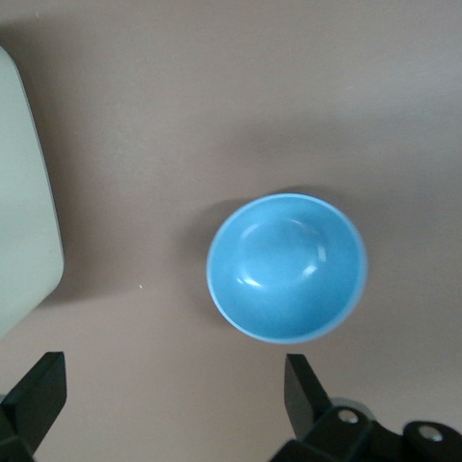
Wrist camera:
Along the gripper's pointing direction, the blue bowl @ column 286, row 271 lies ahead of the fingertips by 0.20 metres.
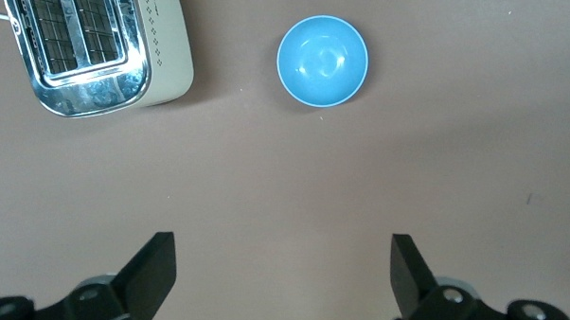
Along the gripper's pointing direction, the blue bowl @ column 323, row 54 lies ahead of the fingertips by 0.42 metres.
